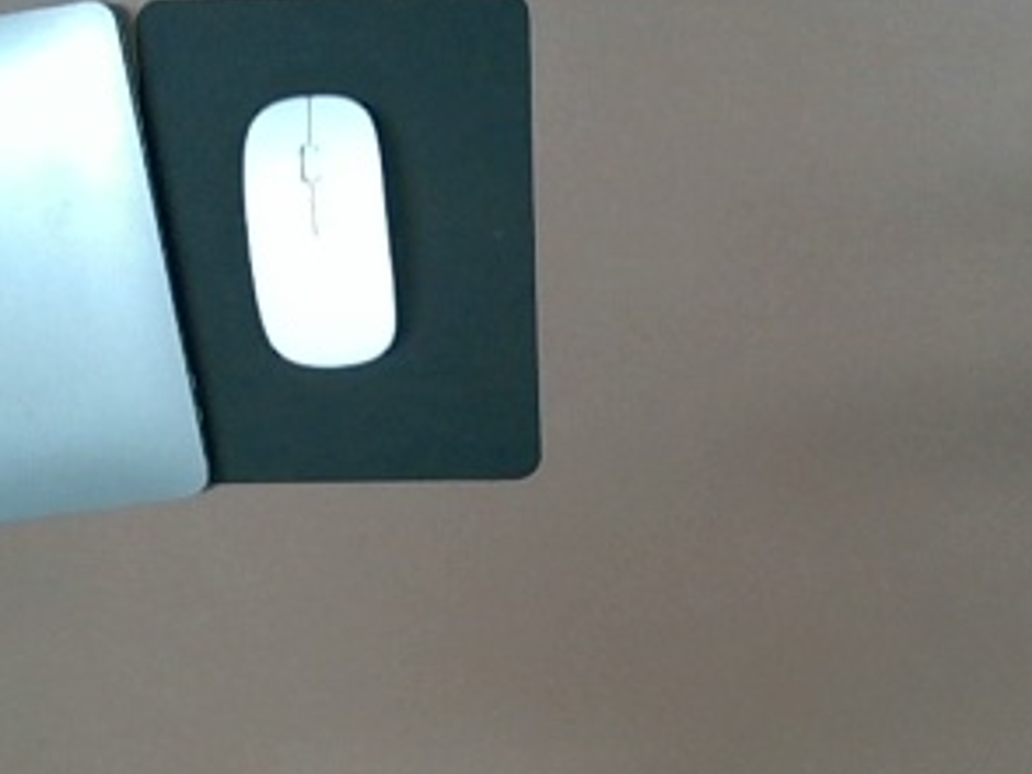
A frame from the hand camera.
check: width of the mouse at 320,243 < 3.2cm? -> no
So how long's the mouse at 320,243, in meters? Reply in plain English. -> Lengthwise, the mouse at 320,243 comes in at around 0.117m.
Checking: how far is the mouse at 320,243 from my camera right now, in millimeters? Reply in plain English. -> Along the camera's viewing axis, the mouse at 320,243 is 571mm out.
